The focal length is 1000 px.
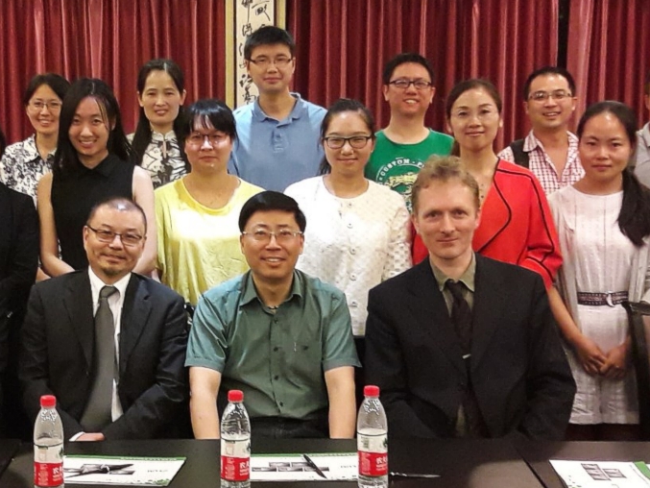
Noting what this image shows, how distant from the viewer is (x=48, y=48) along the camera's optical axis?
17.6 ft

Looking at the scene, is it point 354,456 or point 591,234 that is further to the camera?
point 591,234

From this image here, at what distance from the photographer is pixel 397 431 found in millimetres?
2386

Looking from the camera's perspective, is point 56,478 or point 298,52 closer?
point 56,478

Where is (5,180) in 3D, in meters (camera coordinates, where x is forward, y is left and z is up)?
(3.33, 1.09, 0.22)

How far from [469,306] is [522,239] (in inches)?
19.2

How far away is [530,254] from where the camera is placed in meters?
2.86

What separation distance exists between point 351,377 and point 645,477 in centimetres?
77

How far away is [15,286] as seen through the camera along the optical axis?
280cm

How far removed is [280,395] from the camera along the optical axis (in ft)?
8.04

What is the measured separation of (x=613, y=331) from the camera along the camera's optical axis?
9.47ft

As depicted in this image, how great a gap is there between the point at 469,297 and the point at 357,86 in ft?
10.5

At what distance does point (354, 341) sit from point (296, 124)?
1.07m

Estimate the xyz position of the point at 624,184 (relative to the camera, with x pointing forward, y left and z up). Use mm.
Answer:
(2940, -836, 166)

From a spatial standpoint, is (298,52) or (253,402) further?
(298,52)

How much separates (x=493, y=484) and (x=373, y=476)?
0.73 feet

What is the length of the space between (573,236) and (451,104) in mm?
589

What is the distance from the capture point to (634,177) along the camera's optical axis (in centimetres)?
296

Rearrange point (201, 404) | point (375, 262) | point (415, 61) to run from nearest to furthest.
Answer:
point (201, 404) → point (375, 262) → point (415, 61)

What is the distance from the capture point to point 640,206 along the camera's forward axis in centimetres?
290

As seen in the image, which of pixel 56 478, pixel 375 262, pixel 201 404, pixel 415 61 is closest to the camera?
pixel 56 478

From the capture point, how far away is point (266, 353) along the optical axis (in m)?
2.47

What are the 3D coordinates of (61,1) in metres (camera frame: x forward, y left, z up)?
(5.32, 1.43, 1.32)
